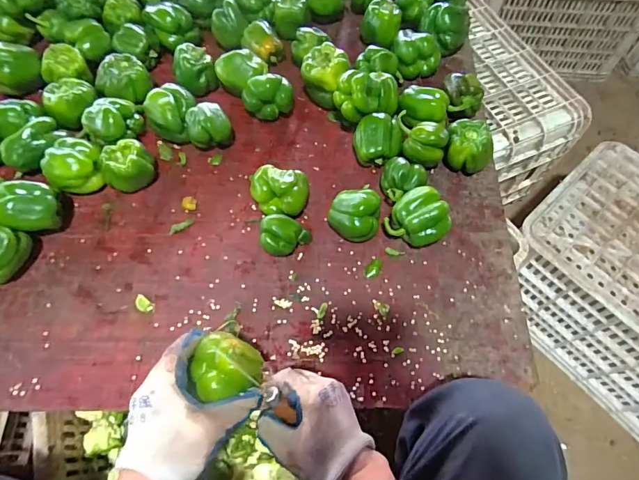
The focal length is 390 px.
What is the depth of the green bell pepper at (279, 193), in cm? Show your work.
Endpoints: (249, 190), (309, 190)
True span ≈ 9.2 cm
Span in the image = 309 - 249 = 60 px
Depth = focal length × true span / span in the image = 390 × 9.2 / 60 = 59.8 cm
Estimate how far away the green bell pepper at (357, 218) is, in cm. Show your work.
Endpoints: (354, 189), (354, 242)
True span ≈ 8.0 cm
Span in the image = 242 - 189 = 53 px
Depth = focal length × true span / span in the image = 390 × 8.0 / 53 = 58.9 cm
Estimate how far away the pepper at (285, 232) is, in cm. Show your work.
Endpoints: (259, 236), (311, 236)
True span ≈ 7.6 cm
Span in the image = 311 - 259 = 52 px
Depth = focal length × true span / span in the image = 390 × 7.6 / 52 = 57.0 cm
